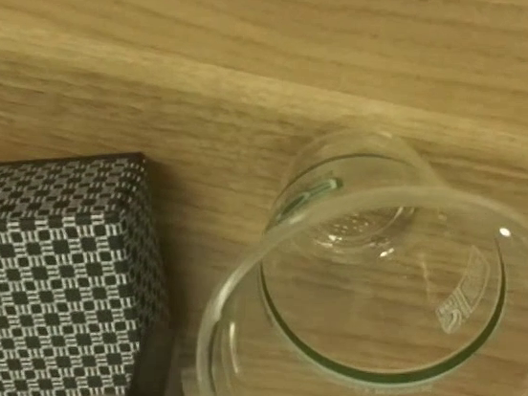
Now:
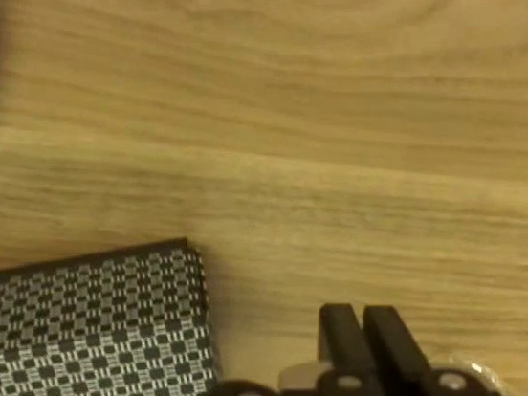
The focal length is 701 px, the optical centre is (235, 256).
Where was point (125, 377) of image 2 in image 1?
[34, 271]
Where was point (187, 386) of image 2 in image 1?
[99, 291]
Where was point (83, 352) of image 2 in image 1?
out of view
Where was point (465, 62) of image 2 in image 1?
out of view
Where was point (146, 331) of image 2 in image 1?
[55, 221]
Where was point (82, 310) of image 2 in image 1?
[2, 198]
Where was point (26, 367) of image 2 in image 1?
out of view
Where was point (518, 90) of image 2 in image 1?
[516, 17]
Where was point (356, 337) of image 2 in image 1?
on the gripper
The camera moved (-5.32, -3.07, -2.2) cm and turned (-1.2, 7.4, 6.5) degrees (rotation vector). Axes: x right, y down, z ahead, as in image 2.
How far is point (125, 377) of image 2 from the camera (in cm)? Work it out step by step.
Same point in image 1: (34, 271)
Lens distortion: small
With the camera's turn undone = (34, 271) rotated by (1.2, -7.4, -6.5) degrees = (-66, 286)
Parallax in x = -66 − 125 = -191 px
Pixels from centre = -66 − 235 = -301 px
Depth = (focal length × move right − pixels from centre × move ahead) ÷ parallax = (701 × (-5.32) − (-301) × (-2.2)) ÷ (-191) = (-3729.32 − 662.2) ÷ (-191) = -4391.52 ÷ (-191) = 23.0 cm
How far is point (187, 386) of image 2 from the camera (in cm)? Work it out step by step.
Same point in image 1: (99, 291)
Lens distortion: small
With the camera's turn undone = (99, 291) rotated by (1.2, -7.4, -6.5) degrees = (7, 298)
Parallax in x = 7 − 187 = -180 px
Pixels from centre = 7 − 235 = -228 px
Depth = (focal length × move right − pixels from centre × move ahead) ÷ parallax = (701 × (-5.32) − (-228) × (-2.2)) ÷ (-180) = (-3729.32 − 501.6) ÷ (-180) = -4230.92 ÷ (-180) = 23.5 cm
